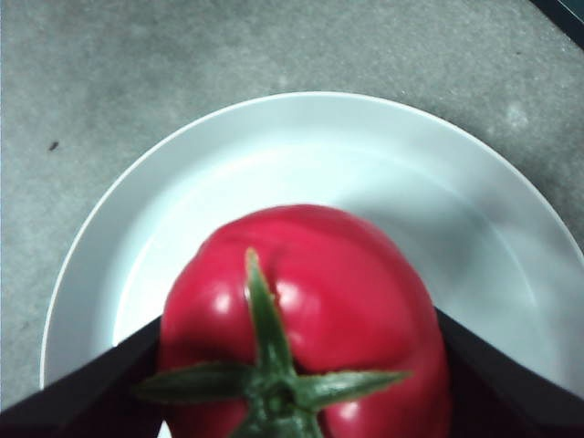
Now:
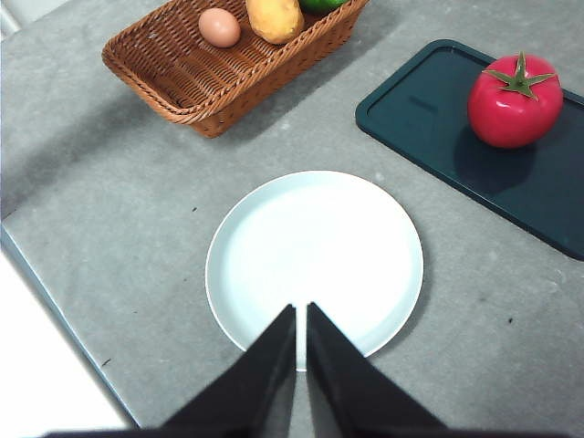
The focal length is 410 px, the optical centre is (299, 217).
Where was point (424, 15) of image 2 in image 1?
out of view
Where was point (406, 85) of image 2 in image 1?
out of view
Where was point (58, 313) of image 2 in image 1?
out of view
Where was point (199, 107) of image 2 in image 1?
out of view
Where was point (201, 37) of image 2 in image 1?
out of view
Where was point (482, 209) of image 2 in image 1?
out of view
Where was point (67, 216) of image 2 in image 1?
out of view
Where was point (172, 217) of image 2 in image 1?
[7, 161]
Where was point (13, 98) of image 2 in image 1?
out of view
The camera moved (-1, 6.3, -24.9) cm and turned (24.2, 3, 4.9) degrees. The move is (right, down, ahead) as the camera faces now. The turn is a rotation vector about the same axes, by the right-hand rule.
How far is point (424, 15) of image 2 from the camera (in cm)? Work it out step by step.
Same point in image 1: out of view, so can't triangulate
Depth by eye ~ 52.1 cm
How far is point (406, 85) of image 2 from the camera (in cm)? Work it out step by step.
Same point in image 1: out of view, so can't triangulate
Depth by eye ~ 45.9 cm
